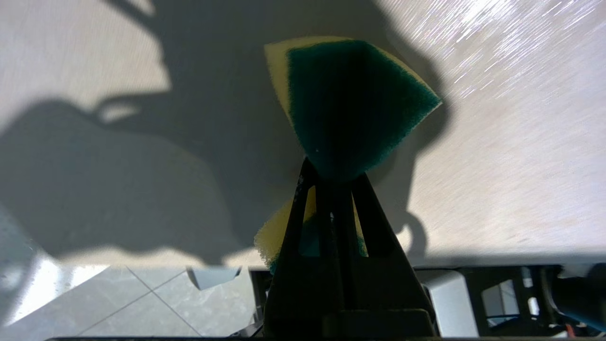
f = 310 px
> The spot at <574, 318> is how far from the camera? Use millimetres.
400 millimetres
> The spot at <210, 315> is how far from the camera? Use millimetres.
1432 millimetres
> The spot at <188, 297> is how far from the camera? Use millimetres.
1378 millimetres
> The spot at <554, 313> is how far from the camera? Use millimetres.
420 millimetres
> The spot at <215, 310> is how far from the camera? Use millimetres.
1436 millimetres
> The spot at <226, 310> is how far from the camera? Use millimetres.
1454 millimetres
